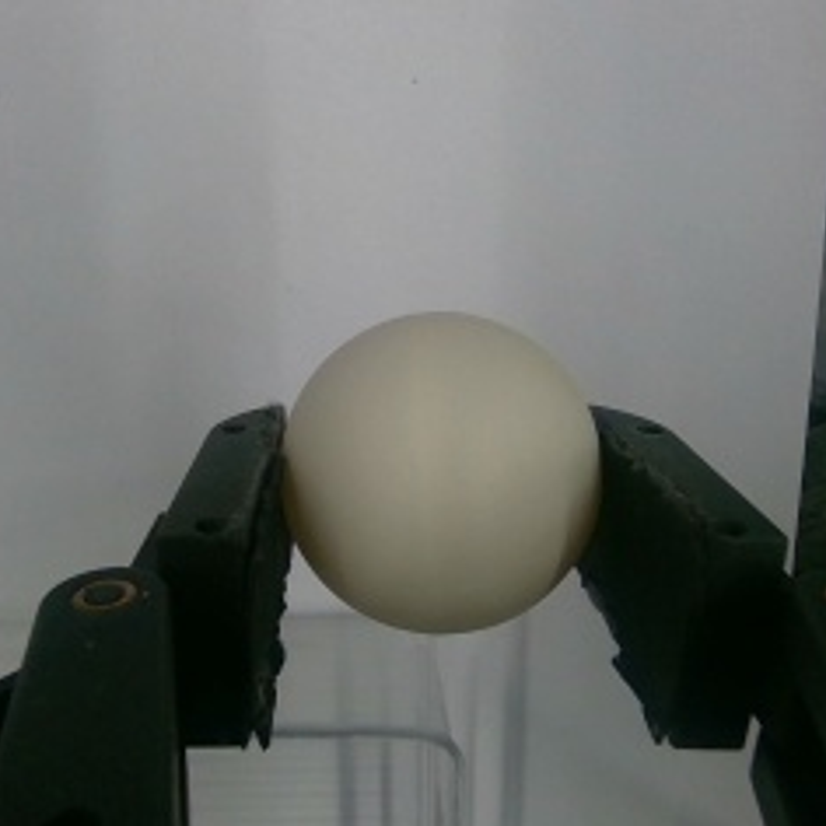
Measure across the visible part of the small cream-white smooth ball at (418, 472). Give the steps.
Real span ≈ 3.4 cm
Opposite edges: (288, 472), (596, 472)
Span in the image = 596 - 288 = 308 px
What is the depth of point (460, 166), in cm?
23.8
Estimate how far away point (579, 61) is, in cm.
23.2
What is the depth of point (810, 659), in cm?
5.9
